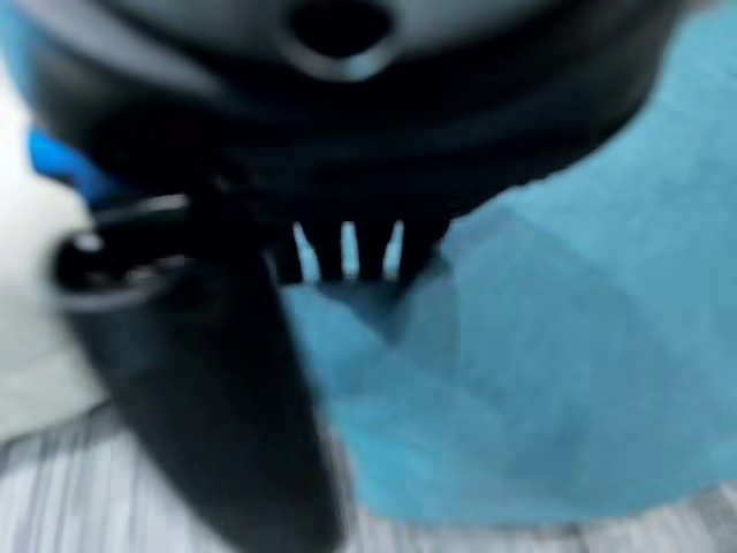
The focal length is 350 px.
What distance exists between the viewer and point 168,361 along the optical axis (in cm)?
6.7

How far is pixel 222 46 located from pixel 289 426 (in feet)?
0.254

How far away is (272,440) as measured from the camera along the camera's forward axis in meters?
0.084

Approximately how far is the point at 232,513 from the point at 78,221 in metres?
0.317

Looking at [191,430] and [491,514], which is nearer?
[191,430]

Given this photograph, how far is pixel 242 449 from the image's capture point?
81 mm

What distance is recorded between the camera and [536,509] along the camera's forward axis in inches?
6.86

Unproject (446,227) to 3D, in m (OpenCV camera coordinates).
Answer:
(0.022, -0.017, 0.099)

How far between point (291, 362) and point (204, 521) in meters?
0.068

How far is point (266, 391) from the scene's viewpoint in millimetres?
83

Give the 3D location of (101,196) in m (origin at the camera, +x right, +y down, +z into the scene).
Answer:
(-0.050, -0.017, 0.065)

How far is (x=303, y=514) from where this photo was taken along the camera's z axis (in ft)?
0.392

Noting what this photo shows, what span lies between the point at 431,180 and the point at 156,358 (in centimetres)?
5.9

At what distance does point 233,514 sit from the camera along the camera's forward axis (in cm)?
10.0

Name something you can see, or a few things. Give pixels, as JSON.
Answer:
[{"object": "blue cushion", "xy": [553, 345]}]

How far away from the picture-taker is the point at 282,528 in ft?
0.385

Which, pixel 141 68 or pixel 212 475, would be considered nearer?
pixel 141 68

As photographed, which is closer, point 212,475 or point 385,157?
point 385,157
